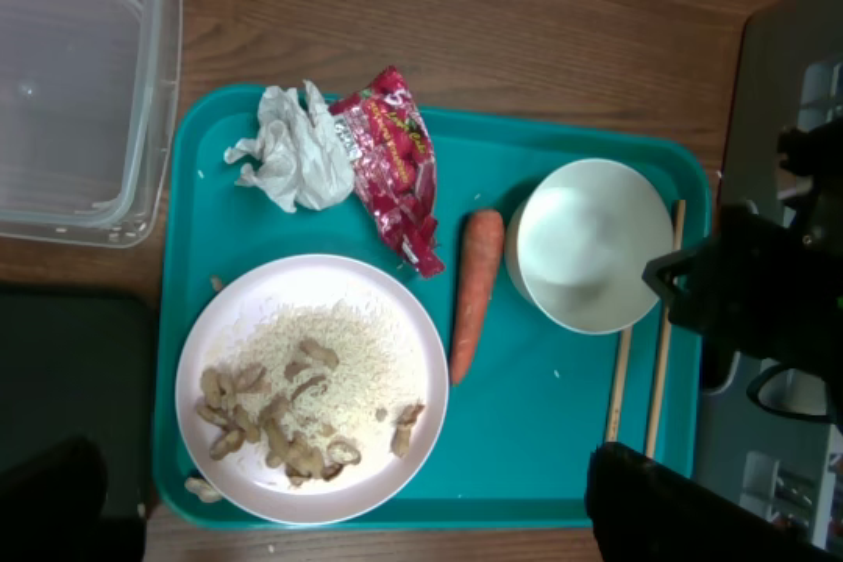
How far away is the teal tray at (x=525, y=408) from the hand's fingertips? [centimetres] 33.4
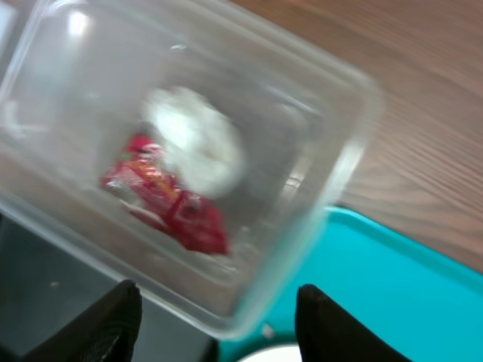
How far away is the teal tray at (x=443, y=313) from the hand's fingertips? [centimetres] 29.1
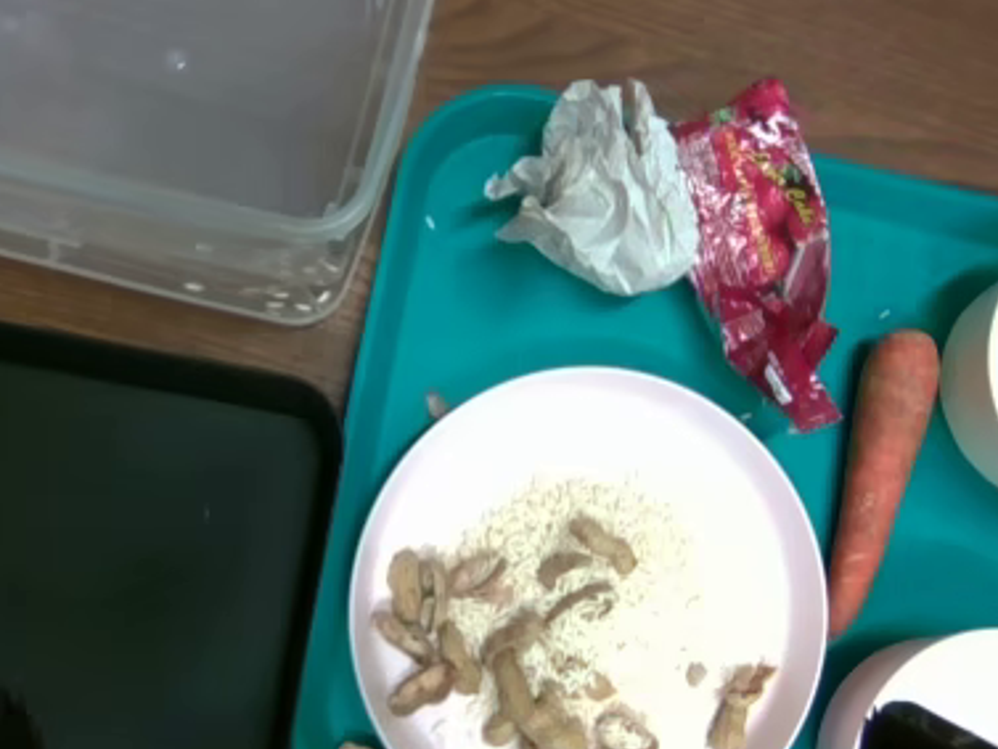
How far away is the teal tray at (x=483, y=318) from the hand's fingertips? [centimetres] 27.3
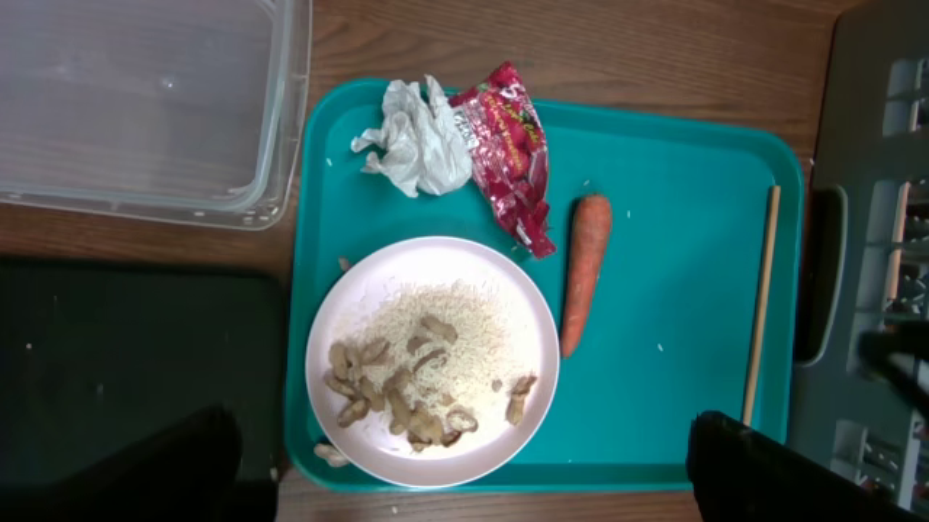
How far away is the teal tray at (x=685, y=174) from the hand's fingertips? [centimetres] 37.2
